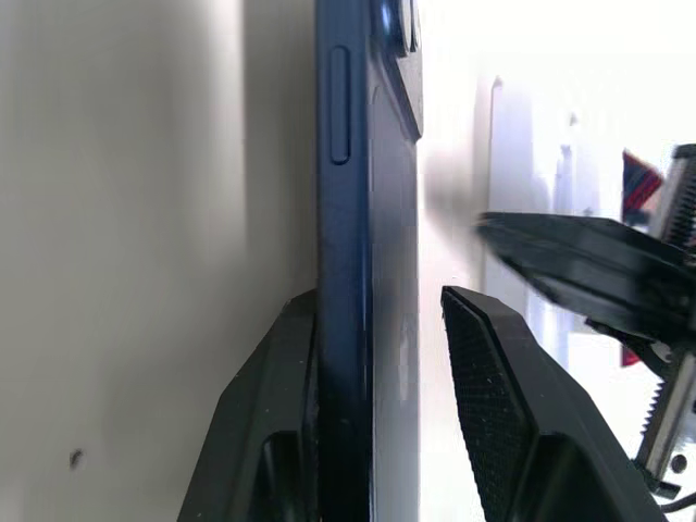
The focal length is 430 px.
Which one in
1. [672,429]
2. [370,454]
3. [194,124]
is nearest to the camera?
[370,454]

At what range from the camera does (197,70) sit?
8.7cm

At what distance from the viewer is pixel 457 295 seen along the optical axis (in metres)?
0.091

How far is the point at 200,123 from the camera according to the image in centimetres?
8.8

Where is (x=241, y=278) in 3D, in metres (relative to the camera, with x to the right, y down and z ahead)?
(-0.023, 0.004, 0.092)

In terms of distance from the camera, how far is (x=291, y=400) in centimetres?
6.2

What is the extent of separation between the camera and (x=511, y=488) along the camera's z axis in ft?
0.205

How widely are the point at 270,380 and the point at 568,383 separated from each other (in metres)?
0.045

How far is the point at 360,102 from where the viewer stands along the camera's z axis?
6.8 centimetres

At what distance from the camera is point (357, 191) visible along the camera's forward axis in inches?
2.65

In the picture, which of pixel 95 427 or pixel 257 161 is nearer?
pixel 95 427

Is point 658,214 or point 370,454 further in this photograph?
point 658,214

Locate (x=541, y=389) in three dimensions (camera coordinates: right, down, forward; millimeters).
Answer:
(28, 19, 63)

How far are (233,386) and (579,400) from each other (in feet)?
0.169

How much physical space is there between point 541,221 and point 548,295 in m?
0.023

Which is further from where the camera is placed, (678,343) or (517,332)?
(678,343)

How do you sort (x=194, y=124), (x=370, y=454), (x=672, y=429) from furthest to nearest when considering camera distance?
(x=672, y=429), (x=194, y=124), (x=370, y=454)

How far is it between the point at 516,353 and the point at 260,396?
4.1cm

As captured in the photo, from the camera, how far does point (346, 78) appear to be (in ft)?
0.224

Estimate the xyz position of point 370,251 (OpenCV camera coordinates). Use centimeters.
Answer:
(0.3, -0.2, 6.8)

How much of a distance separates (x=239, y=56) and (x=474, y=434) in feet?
0.299

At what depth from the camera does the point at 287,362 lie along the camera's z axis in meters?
0.068

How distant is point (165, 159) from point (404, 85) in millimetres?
51
